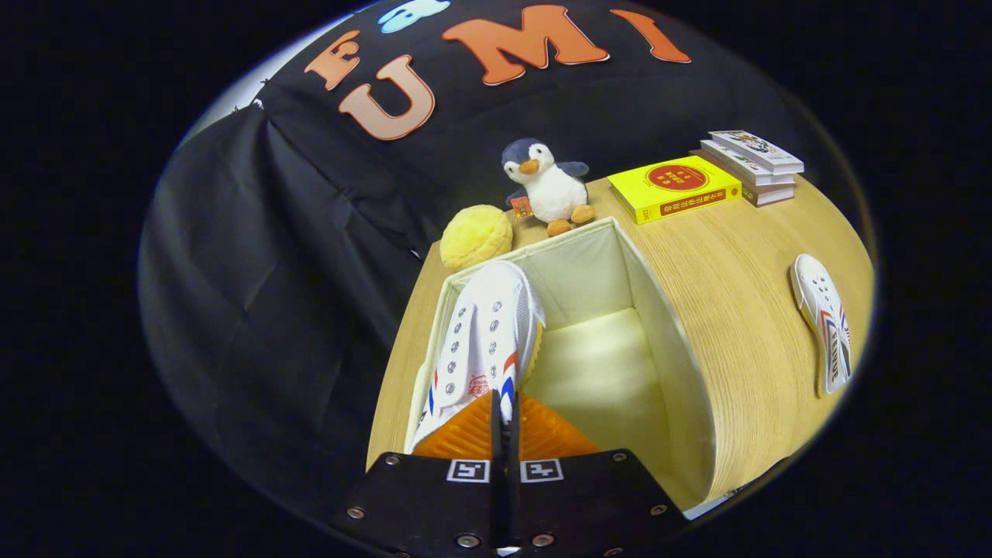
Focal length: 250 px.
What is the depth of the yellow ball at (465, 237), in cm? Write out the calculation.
Real size ≈ 15.6 cm
Opposite edges: (439, 248), (509, 222)
Apparent size = √((509 - 439)² + (248 - 222)²) = 75 px
Distance = focal length · real size / apparent size = 250 · 15.6 / 75 = 52.0 cm
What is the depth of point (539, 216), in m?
0.513
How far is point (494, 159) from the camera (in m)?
0.679
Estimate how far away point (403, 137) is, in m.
0.627
